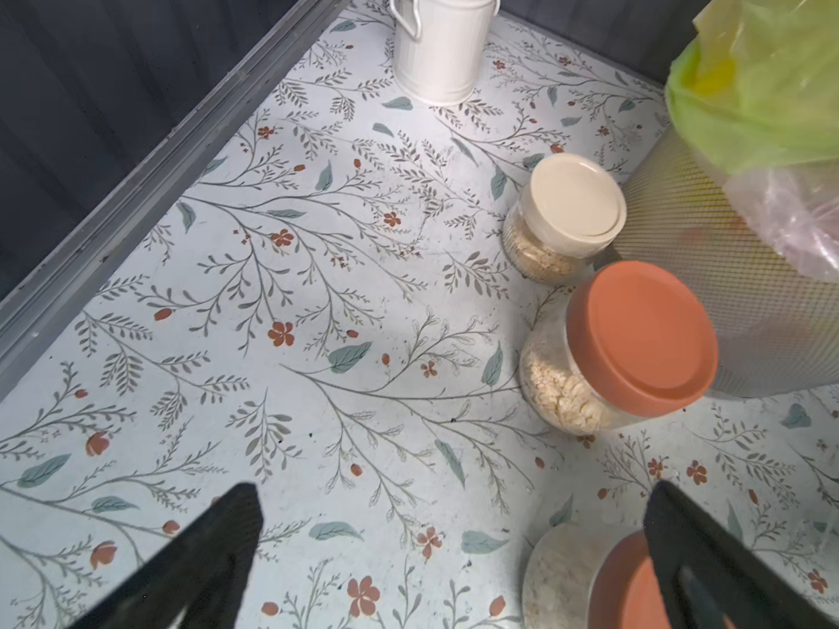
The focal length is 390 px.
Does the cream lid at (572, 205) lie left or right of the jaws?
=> right
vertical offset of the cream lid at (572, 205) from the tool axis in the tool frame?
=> up: 0.1 cm
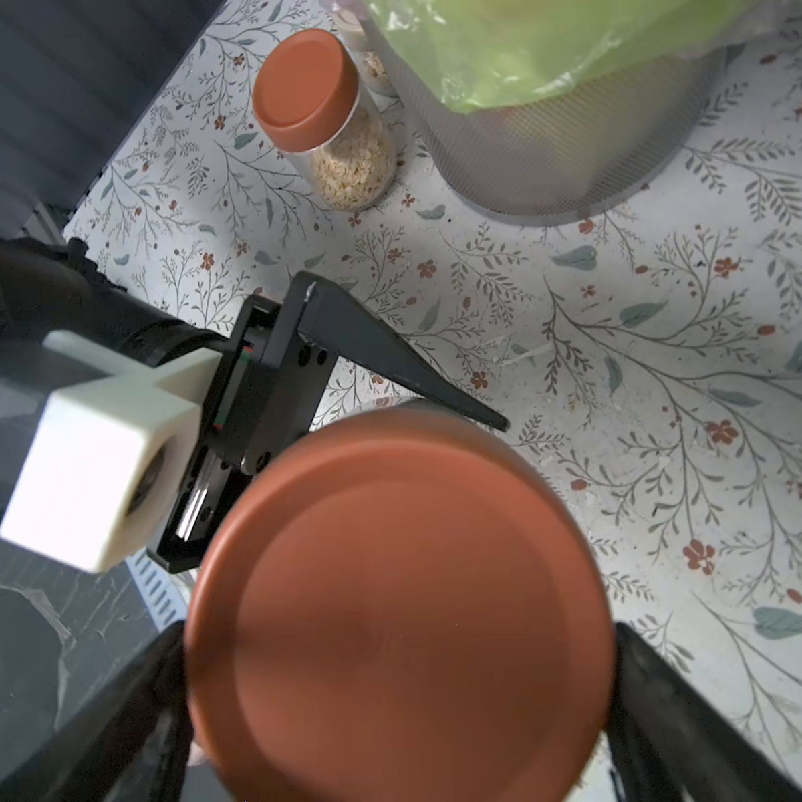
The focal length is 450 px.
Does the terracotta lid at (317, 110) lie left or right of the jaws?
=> left
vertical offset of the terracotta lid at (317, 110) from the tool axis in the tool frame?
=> up: 11.3 cm
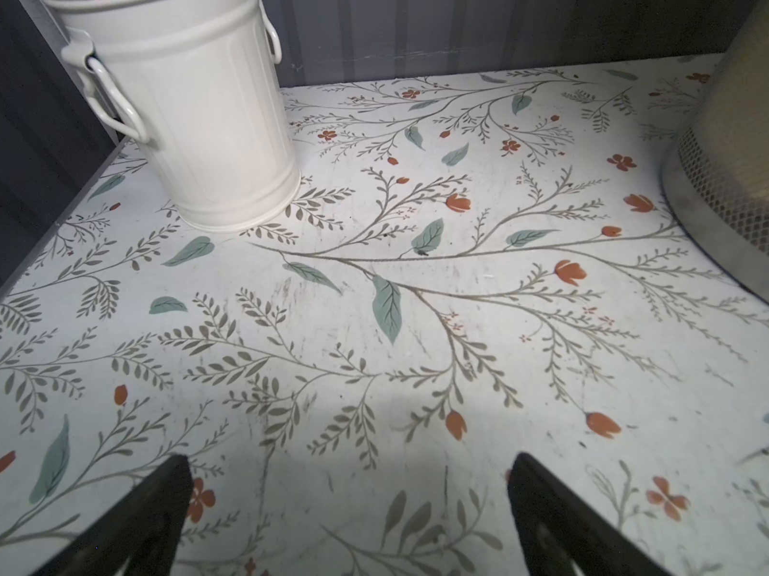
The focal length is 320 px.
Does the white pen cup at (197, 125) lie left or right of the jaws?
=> left
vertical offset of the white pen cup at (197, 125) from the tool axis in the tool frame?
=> up: 8.3 cm
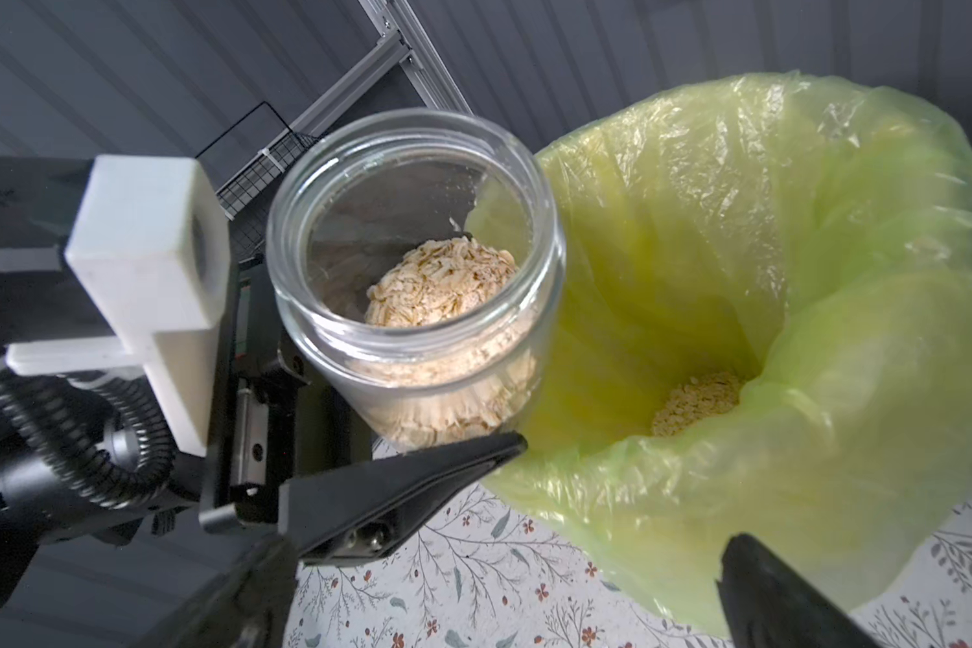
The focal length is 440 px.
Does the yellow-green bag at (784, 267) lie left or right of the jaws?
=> right
